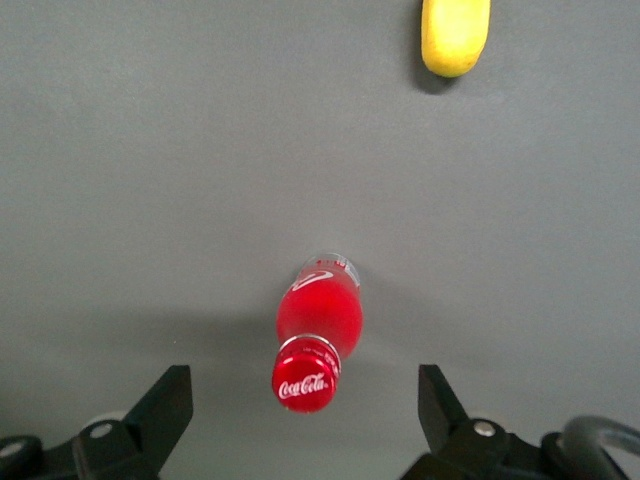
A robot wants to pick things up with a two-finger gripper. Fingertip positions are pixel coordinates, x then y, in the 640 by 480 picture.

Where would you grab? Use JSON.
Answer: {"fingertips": [[259, 343], [362, 362]]}

